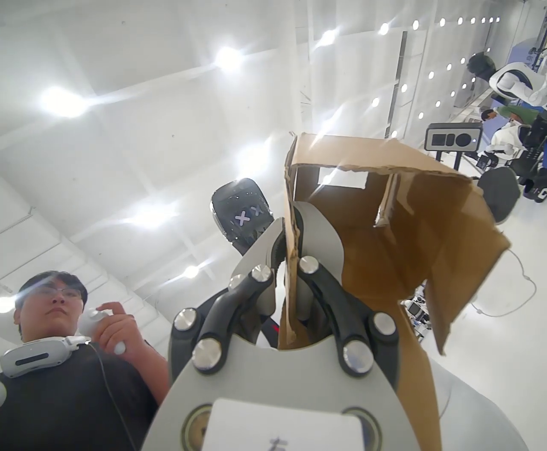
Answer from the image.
- How far away does the spot at (179, 282) sit from the point where this was shot, in m?
- 4.33 m
- I'd like the distance from the camera to the spot at (314, 252). In m, please.
- 0.10 m
- Relative to the camera, is the spot at (321, 308) nearer than the spot at (294, 41)? (yes/no)
- Yes
- Compare the depth of the spot at (66, 138) and the spot at (295, 100). Which is farther?
- The spot at (295, 100)
